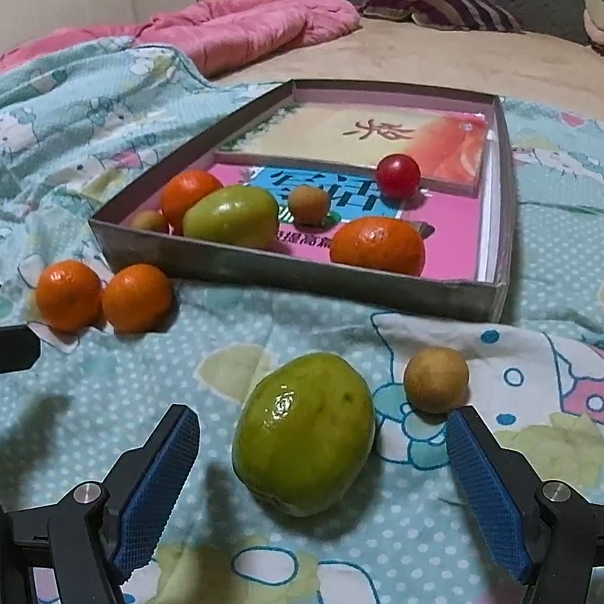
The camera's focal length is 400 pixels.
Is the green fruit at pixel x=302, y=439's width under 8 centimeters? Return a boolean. true
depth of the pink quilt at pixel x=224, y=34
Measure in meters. About 0.595 meters.
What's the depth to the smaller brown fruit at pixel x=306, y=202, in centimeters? The camera is 21.7 centimeters from the smaller brown fruit at pixel x=306, y=202.
